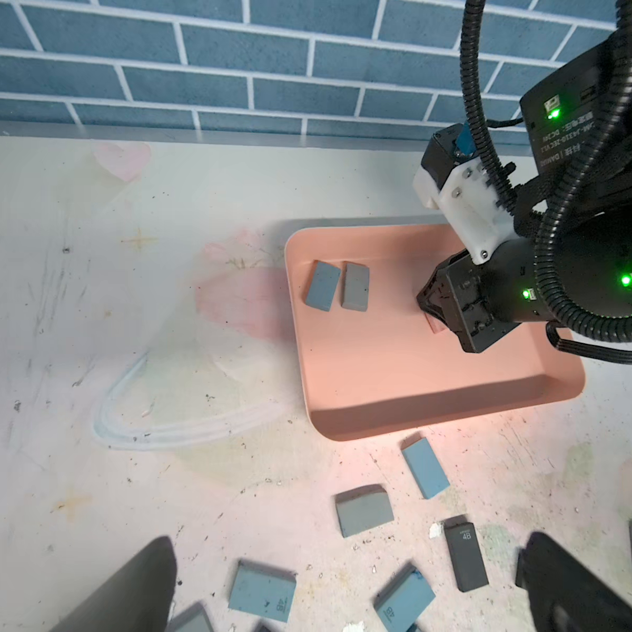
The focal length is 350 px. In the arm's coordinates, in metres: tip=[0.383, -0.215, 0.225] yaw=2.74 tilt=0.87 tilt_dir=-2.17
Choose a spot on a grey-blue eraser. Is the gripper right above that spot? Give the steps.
Grey-blue eraser: at (425, 468)
Where the gripper would land: (291, 508)
Gap right in the picture: about 0.116 m
Gap up in the picture: about 0.029 m
Picture right, in the arm's axes = (cos(yaw), sin(yaw)) = (cos(2.74), sin(2.74)) = (-0.920, 0.391)
Picture up, in the arm's axes = (-sin(yaw), cos(yaw)) = (-0.391, -0.920)
Move = gap right * picture right + gap up * picture up = 0.116 * (-0.920, 0.391) + 0.029 * (-0.391, -0.920) = (-0.118, 0.019) m
New position = tip + move = (0.383, -0.215) + (-0.118, 0.019) = (0.265, -0.196) m
Length of the move = sqrt((-0.118)^2 + 0.019^2) = 0.120 m
Lined up (within 0.02 m)? 0.120 >= 0.02, so no
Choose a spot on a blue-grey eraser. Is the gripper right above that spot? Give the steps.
Blue-grey eraser: at (264, 589)
Where the gripper would land: (291, 508)
Gap right in the picture: about -0.018 m
Gap up in the picture: about -0.050 m
Picture right, in the arm's axes = (cos(yaw), sin(yaw)) = (cos(2.74), sin(2.74)) = (-0.920, 0.391)
Picture up, in the arm's axes = (-sin(yaw), cos(yaw)) = (-0.391, -0.920)
Move = gap right * picture right + gap up * picture up = -0.018 * (-0.920, 0.391) + (-0.050) * (-0.391, -0.920) = (0.036, 0.039) m
New position = tip + move = (0.383, -0.215) + (0.036, 0.039) = (0.419, -0.176) m
Length of the move = sqrt(0.036^2 + 0.039^2) = 0.053 m
Lined up (within 0.02 m)? 0.053 >= 0.02, so no
